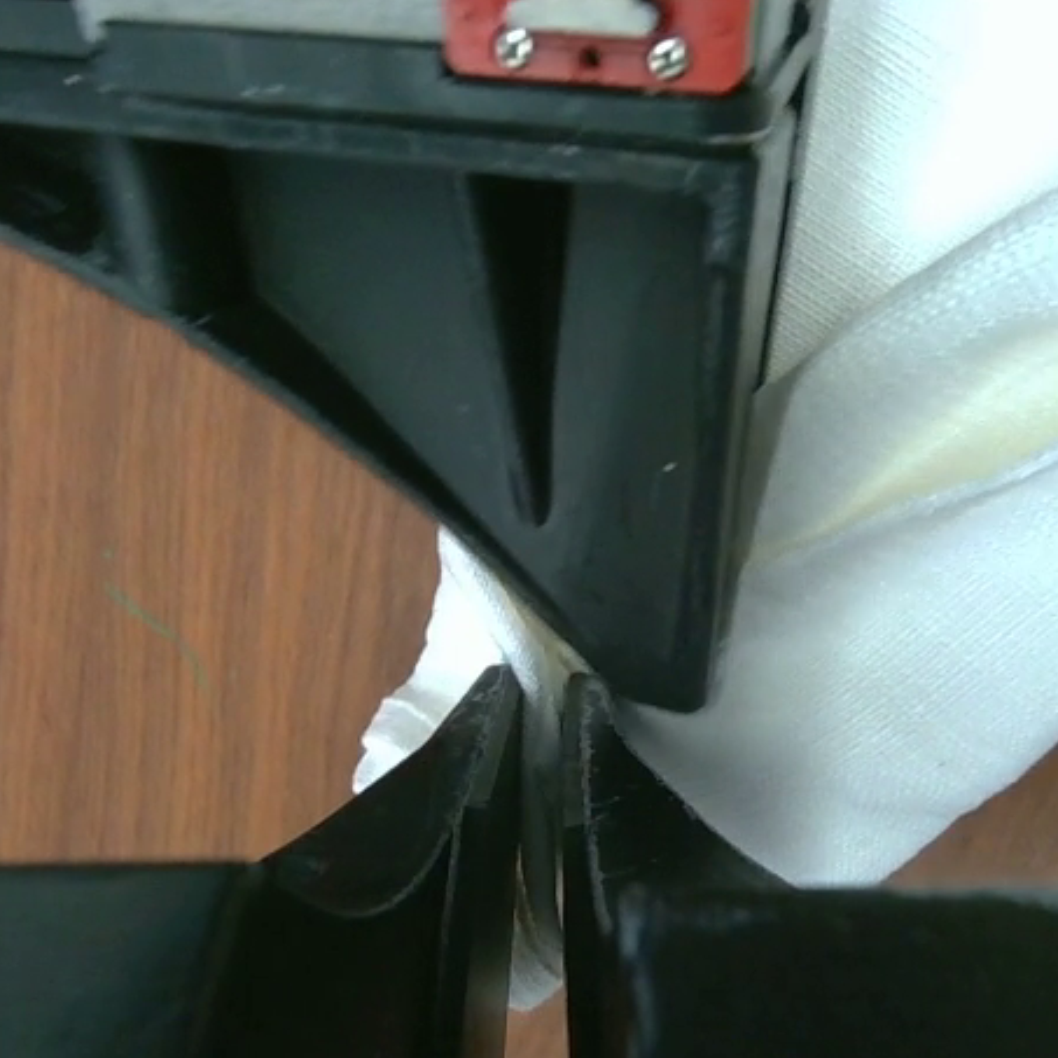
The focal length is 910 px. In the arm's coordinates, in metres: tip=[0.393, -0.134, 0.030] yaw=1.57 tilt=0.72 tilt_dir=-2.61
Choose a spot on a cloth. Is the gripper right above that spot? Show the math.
Cloth: pixel (1040, 416)
Spot straight below the gripper: (546, 692)
Error right in the picture: about 0.068 m
Error up in the picture: about 0.047 m
Picture right, in the arm's axes = (cos(yaw), sin(yaw)) = (cos(1.57), sin(1.57)) = (0.001, 1.000)
Picture up, in the arm's axes = (-sin(yaw), cos(yaw)) = (-1.000, 0.001)
Move = error right * picture right + error up * picture up = 0.068 * (0.001, 1.000) + 0.047 * (-1.000, 0.001) = (-0.047, 0.068) m
Goal = tip + move = (0.393, -0.134) + (-0.047, 0.068) = (0.346, -0.066) m
Distance to move = sqrt((-0.047)^2 + 0.068^2) = 0.083 m
Lined up (within 0.02 m)? 0.083 >= 0.02, so no
